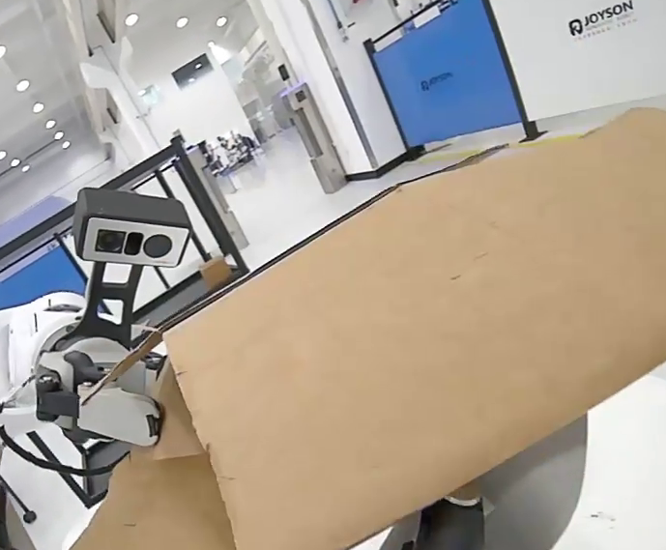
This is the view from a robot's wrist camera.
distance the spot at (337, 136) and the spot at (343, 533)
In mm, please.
4765 millimetres
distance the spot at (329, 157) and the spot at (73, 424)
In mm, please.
4740 millimetres
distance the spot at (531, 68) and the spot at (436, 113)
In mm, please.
872 millimetres
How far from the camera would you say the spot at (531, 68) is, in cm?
347 centimetres
